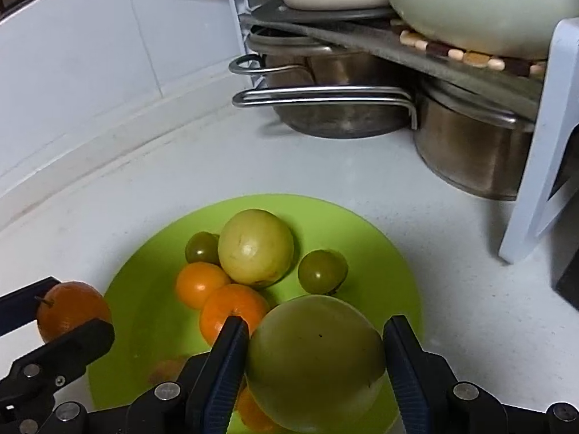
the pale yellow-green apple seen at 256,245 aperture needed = 4.9 cm
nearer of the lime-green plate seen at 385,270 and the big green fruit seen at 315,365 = the big green fruit
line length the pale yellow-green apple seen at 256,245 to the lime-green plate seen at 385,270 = 8.2 cm
